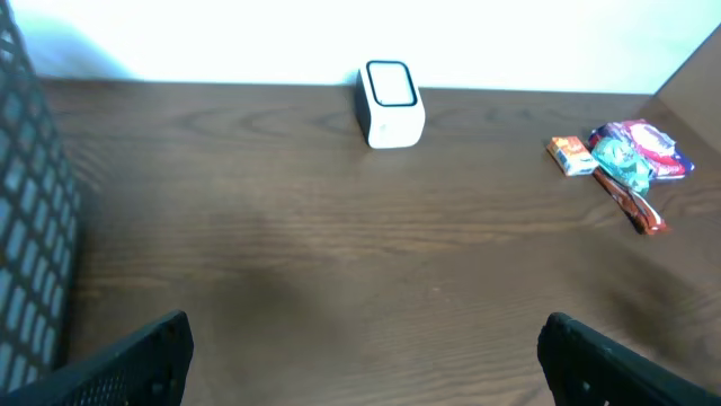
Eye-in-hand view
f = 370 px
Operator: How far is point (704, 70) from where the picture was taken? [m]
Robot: 0.818 m
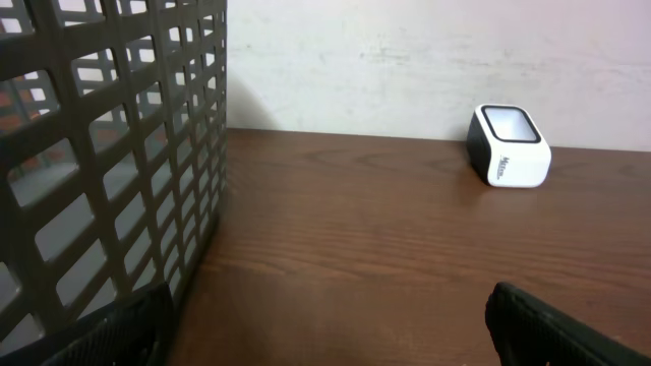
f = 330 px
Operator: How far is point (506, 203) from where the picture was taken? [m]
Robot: 0.456 m
